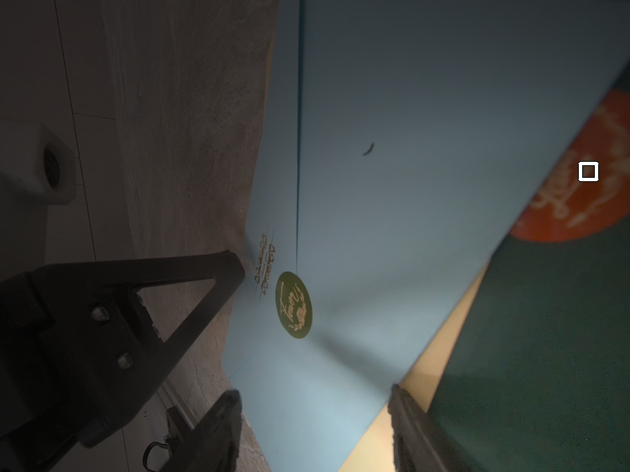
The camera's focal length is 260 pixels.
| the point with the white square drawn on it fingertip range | 0.096 m |
